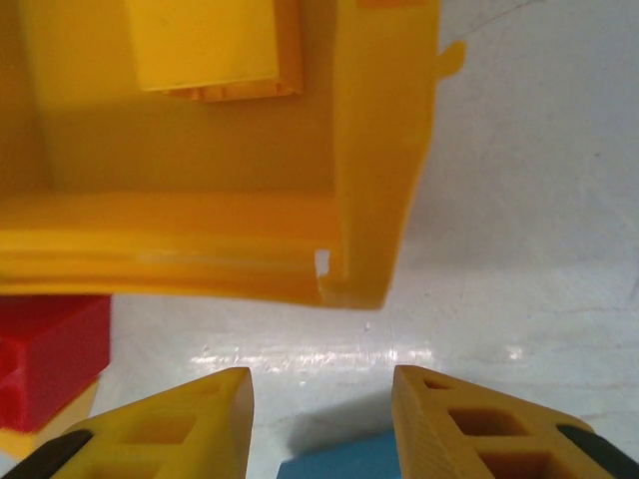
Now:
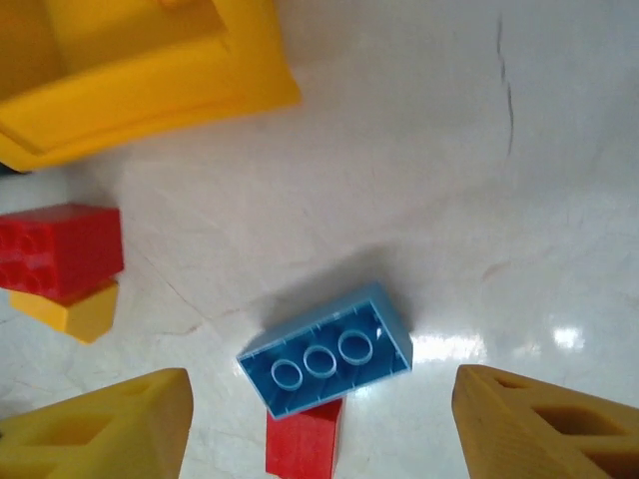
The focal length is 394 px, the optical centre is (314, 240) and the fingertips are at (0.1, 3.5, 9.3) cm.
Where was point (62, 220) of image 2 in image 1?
[37, 326]
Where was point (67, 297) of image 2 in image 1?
[37, 419]
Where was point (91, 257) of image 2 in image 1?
[73, 364]
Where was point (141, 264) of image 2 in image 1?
[133, 358]
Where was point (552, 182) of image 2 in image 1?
out of view
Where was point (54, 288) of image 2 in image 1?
[20, 413]
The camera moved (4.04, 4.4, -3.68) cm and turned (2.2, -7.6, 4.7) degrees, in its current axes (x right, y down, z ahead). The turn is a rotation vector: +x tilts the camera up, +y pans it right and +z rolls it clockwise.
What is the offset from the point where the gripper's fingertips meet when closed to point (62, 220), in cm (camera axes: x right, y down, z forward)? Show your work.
Match in image 1: (37, 326)
Lens distortion: small
With the camera's turn undone = (37, 326) rotated by (-2.2, 7.6, -4.7) degrees = (114, 354)
Shift in y = 354 − 220 = 134 px
Pixels from centre = 354 − 240 = 114 px
Depth = (focal length × move down − pixels from centre × move ahead) / shift = (394 × 4.4 − 114 × (-3.68)) / 134 = (1733.6 − (-419.52)) / 134 = 2153.12 / 134 = 16.1 cm
Right of the camera ≈ -10.5 cm
Down from the camera ≈ -0.9 cm
Offset = (right, down, depth) − fingertips = (-10.5, -0.9, 16.1) − (0.1, 3.5, 9.3) = (-10.6, -4.4, 6.8) cm
Would the fingertips close on that exact spot? no
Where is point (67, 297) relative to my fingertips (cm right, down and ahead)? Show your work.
Match in image 1: (37, 419)
Lens distortion: small
With the camera's turn undone = (37, 419) rotated by (-2.2, 7.6, -4.7) degrees = (119, 442)
Shift in y = 442 − 297 = 145 px
Pixels from centre = 442 − 240 = 202 px
Depth = (focal length × move down − pixels from centre × move ahead) / shift = (394 × 4.4 − 202 × (-3.68)) / 145 = (1733.6 − (-743.36)) / 145 = 2476.96 / 145 = 17.1 cm
Right of the camera = (x − centre x) × depth / focal length = (67 − 314) × 17.1 / 394 = -10.7 cm
Down from the camera = (y − centre y) × depth / focal length = (297 − 240) × 17.1 / 394 = 2.5 cm
Offset = (right, down, depth) − fingertips = (-10.7, 2.5, 17.1) − (0.1, 3.5, 9.3) = (-10.8, -1.0, 7.8) cm
Would the fingertips close on that exact spot? no
